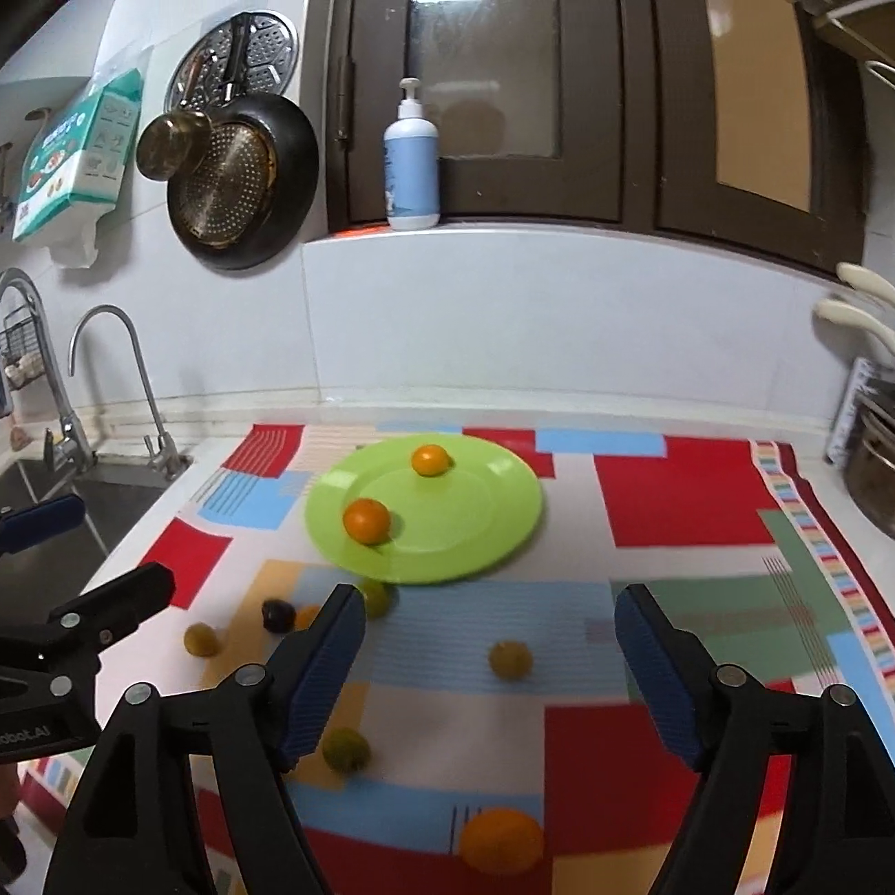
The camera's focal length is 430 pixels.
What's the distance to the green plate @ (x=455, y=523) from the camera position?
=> 37.1 centimeters
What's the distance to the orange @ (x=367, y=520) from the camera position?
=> 32.8 centimeters
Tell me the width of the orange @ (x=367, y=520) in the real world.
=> 4.1 centimeters
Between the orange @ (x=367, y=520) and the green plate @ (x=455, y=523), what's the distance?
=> 8.0 centimeters
